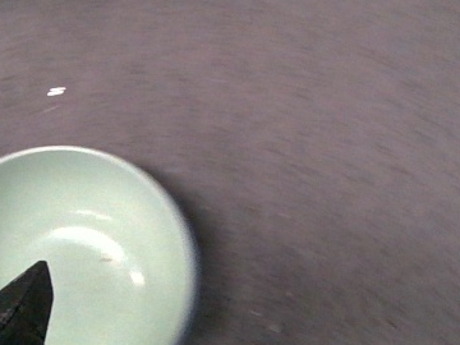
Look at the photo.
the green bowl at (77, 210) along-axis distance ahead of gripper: 0.17 metres
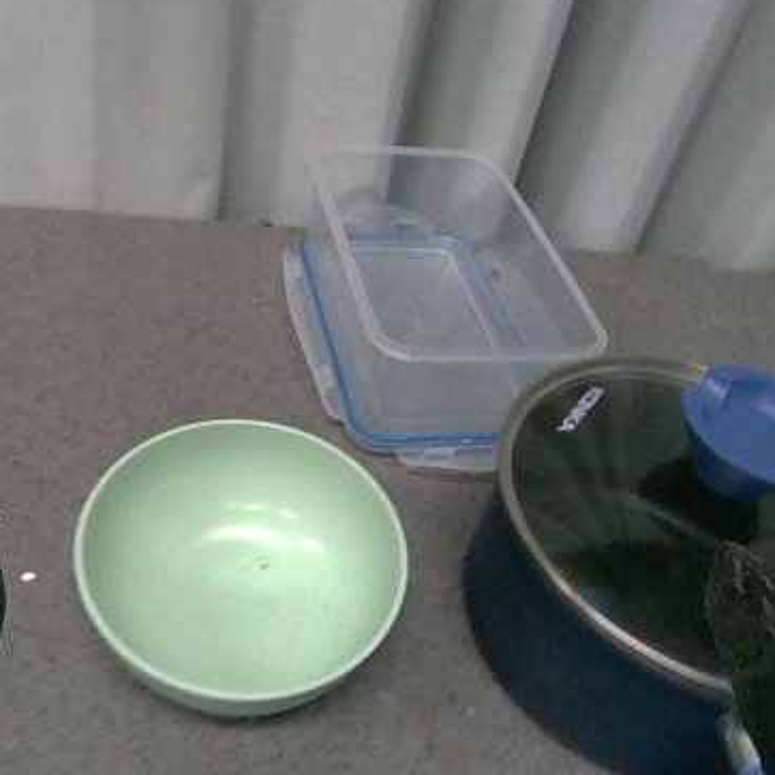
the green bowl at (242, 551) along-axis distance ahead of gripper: 0.23 metres
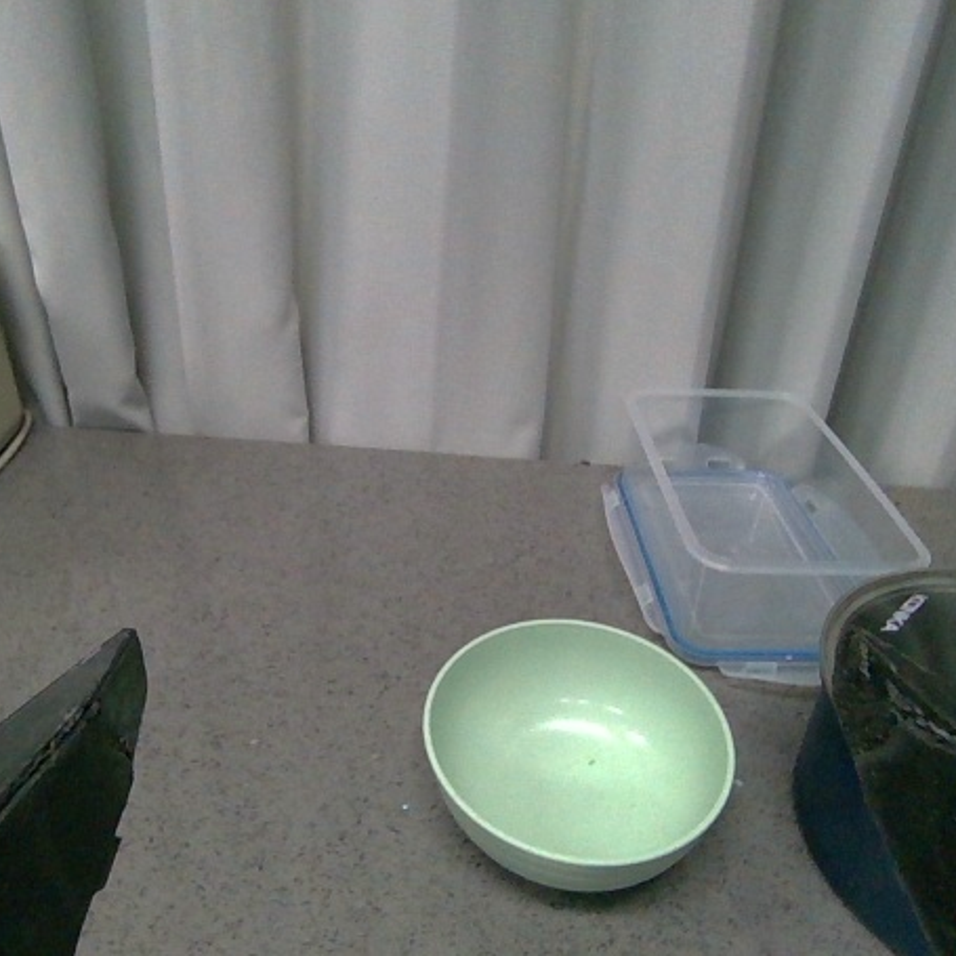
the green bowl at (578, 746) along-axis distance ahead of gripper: 0.22 metres
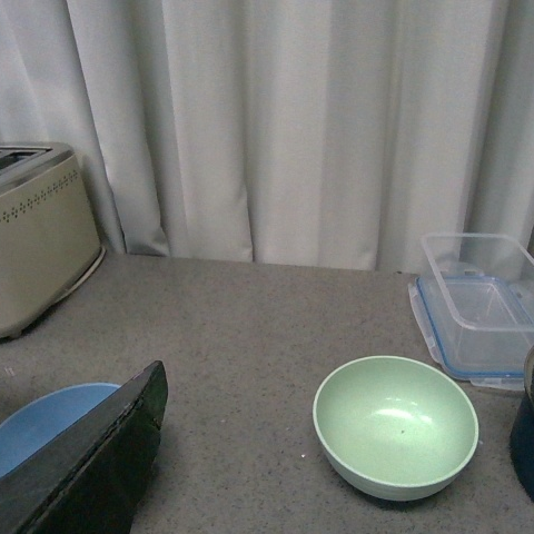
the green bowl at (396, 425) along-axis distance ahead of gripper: 0.21 metres
